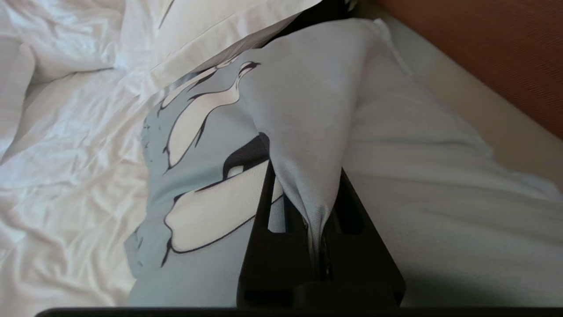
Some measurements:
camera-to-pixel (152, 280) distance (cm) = 12
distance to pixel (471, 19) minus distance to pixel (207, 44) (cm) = -20
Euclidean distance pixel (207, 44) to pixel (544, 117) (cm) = 58
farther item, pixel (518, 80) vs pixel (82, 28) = pixel (82, 28)
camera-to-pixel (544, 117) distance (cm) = 36
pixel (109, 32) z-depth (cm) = 80
